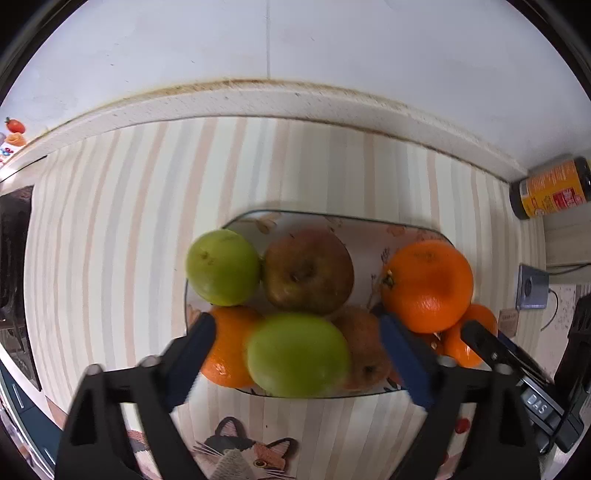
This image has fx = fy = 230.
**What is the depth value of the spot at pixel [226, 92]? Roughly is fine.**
173 millimeters.

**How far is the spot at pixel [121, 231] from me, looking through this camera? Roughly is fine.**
191 millimeters.

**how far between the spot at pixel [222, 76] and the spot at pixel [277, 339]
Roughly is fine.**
229 millimeters.

